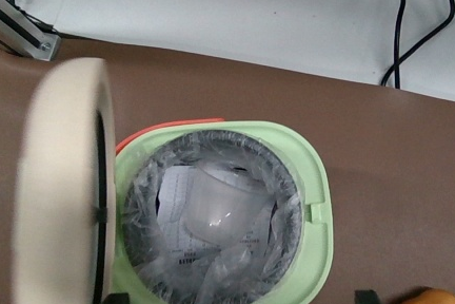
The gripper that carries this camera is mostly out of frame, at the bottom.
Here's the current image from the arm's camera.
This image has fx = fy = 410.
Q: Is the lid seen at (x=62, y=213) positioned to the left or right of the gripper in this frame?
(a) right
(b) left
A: (b) left
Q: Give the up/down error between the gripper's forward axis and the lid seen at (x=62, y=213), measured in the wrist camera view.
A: Up 16 mm
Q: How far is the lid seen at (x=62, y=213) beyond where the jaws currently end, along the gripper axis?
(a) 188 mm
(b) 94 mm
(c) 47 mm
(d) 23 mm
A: (c) 47 mm
